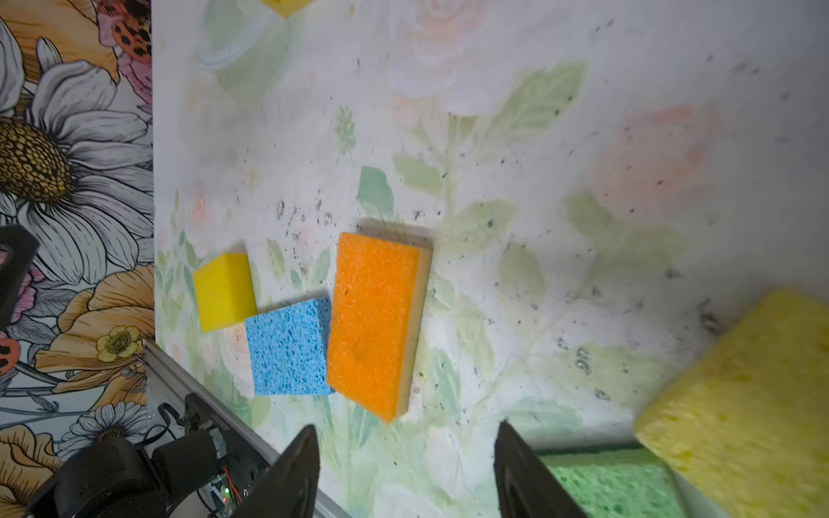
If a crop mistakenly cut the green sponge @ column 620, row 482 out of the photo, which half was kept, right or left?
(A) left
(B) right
A
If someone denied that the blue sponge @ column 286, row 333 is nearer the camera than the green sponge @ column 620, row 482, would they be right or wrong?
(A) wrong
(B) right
B
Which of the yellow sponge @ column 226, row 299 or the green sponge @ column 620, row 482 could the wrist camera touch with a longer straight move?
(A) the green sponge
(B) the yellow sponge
B
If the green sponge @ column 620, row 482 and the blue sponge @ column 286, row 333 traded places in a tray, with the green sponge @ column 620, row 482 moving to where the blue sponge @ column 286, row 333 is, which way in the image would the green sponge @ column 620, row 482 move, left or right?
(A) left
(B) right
A
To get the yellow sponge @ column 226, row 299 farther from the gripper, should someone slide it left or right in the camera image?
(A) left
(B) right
A
